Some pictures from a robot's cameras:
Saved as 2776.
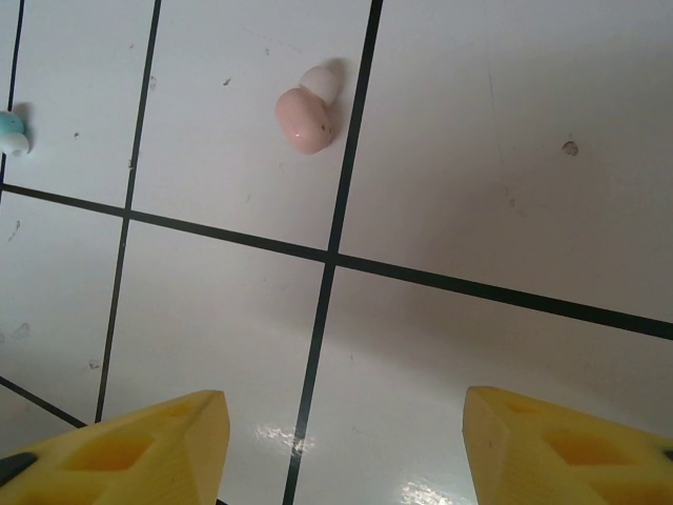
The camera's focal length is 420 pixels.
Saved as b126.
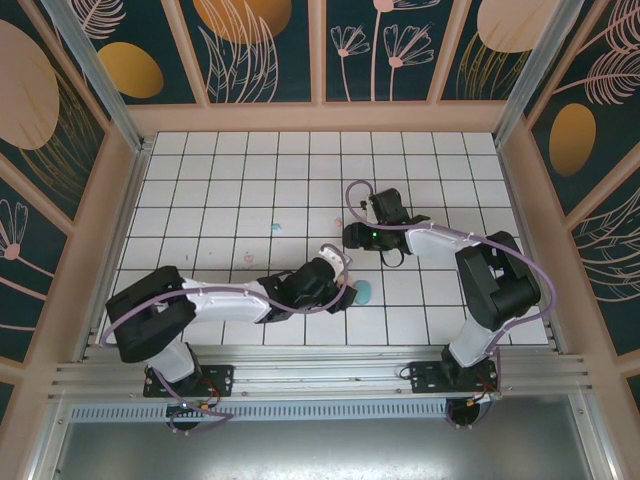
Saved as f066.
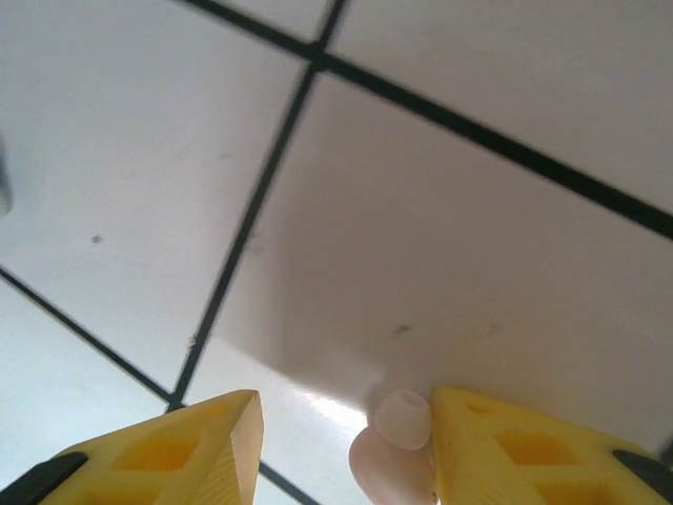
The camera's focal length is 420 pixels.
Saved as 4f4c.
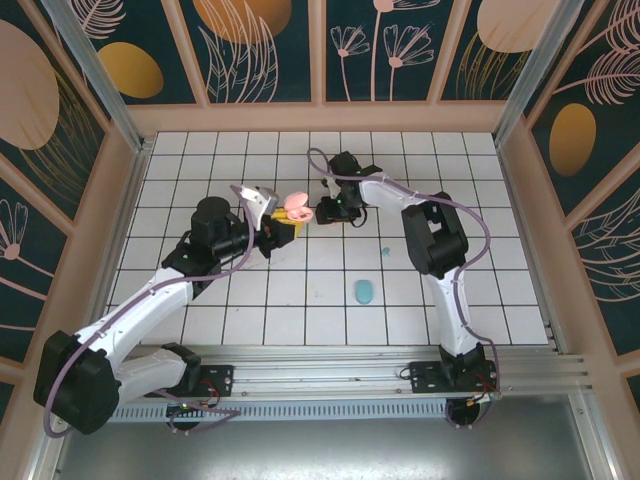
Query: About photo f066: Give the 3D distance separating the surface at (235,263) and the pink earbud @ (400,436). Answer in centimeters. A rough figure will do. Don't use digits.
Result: six centimetres
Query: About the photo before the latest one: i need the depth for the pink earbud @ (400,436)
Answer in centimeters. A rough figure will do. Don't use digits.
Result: nine centimetres
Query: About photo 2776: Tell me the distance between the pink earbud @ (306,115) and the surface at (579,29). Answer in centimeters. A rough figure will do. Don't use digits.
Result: eight centimetres
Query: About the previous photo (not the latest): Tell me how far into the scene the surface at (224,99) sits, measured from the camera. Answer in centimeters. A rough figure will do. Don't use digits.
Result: ten centimetres
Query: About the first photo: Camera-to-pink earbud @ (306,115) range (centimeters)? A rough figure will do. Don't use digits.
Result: thirteen centimetres
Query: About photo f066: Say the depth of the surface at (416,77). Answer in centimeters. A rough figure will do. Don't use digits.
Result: eight centimetres
